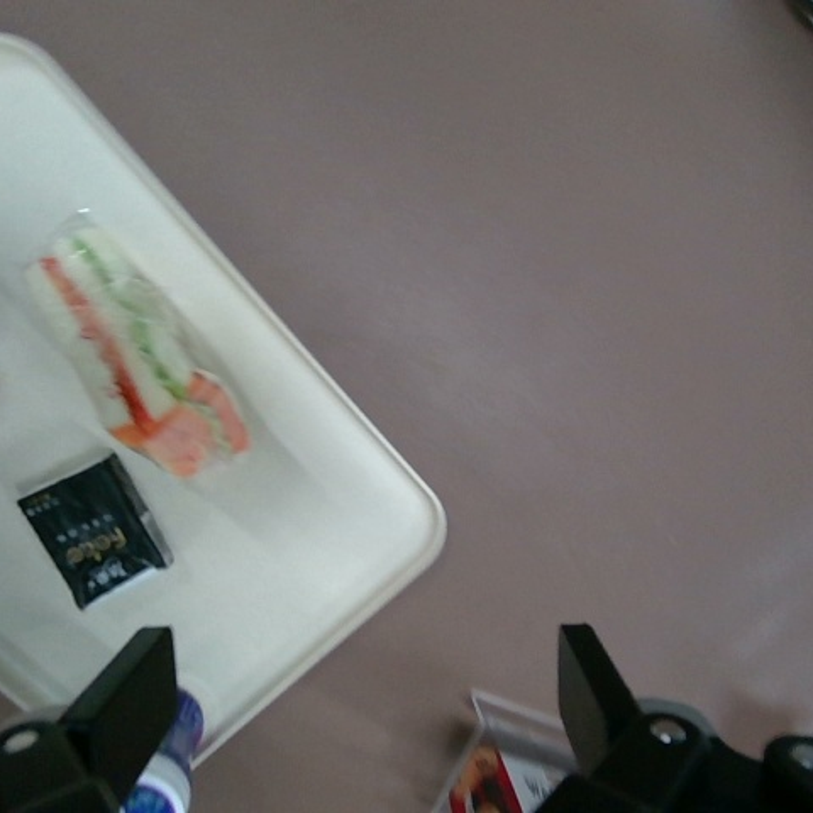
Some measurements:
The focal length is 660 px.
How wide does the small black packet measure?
2.2 inches.
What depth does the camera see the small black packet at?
14.0 inches.
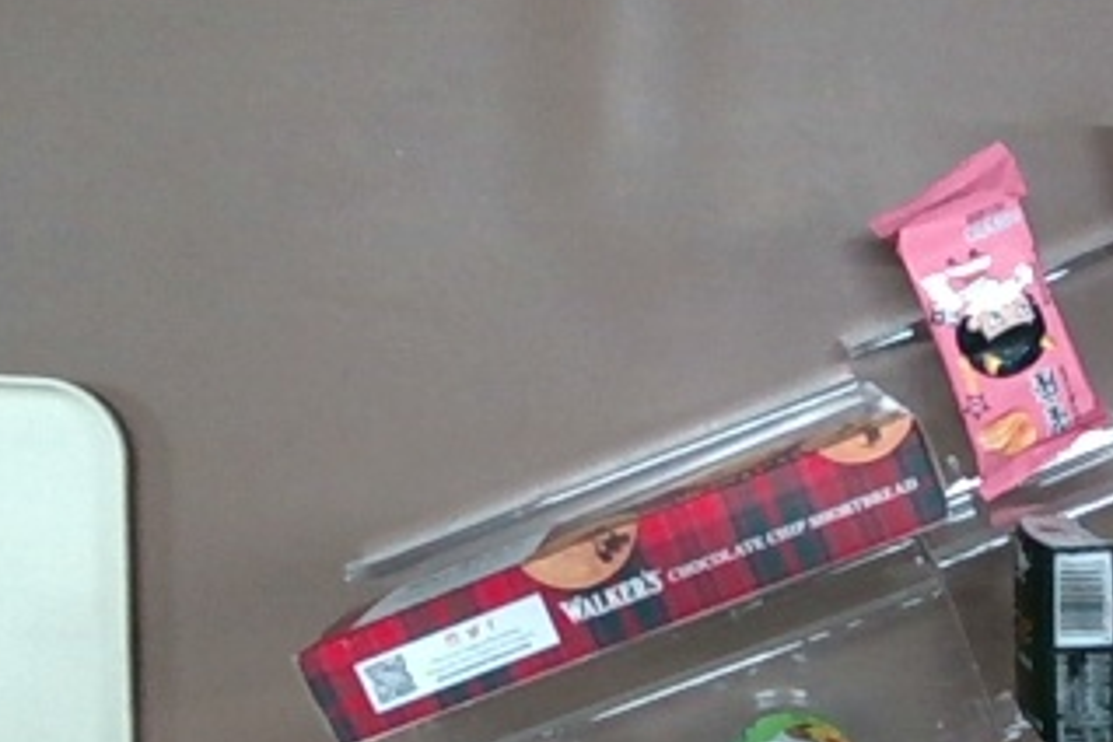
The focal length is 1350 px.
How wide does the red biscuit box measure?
1.7 inches.
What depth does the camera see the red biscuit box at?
19.0 inches.
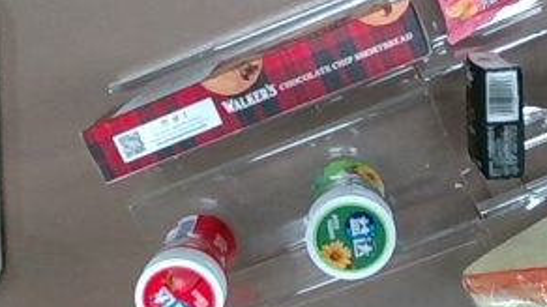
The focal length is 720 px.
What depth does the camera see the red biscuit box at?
18.6 inches.
